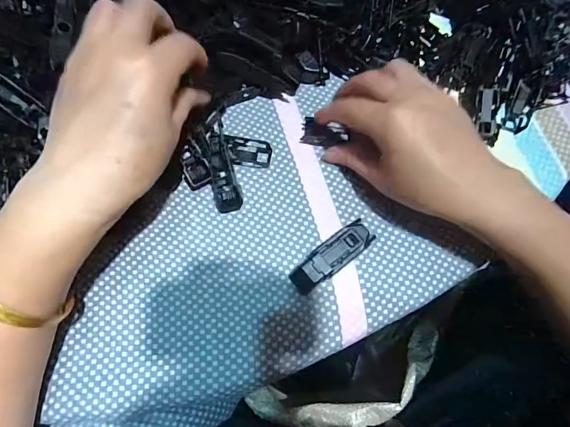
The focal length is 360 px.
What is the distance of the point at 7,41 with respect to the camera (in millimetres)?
282

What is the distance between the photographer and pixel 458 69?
0.972 feet

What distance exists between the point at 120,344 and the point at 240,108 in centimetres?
20.1

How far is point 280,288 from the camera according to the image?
258 millimetres

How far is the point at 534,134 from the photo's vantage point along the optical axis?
307mm

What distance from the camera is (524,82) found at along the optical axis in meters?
0.297

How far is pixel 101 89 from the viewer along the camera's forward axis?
7.14 inches

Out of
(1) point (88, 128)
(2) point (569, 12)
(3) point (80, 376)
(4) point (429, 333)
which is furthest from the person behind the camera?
(4) point (429, 333)

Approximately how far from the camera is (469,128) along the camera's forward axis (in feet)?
0.773

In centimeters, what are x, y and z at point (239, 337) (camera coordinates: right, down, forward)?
(-3.1, 8.3, 24.5)

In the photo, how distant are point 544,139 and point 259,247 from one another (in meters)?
0.256

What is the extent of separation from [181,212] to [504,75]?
0.923 feet

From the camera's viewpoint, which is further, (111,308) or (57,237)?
(111,308)

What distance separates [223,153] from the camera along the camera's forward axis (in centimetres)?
28.2

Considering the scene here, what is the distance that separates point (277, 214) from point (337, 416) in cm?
28.2

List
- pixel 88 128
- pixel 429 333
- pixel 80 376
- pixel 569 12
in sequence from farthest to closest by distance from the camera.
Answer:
1. pixel 429 333
2. pixel 569 12
3. pixel 80 376
4. pixel 88 128

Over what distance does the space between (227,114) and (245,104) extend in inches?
0.70

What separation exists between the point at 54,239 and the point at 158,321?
9.3 cm

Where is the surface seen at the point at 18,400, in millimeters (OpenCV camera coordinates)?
(-148, 104, 202)

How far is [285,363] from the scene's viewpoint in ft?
0.794

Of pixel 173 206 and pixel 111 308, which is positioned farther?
pixel 173 206

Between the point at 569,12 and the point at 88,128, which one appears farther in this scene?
the point at 569,12

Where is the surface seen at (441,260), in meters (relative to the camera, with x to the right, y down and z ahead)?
(0.115, 0.034, 0.267)
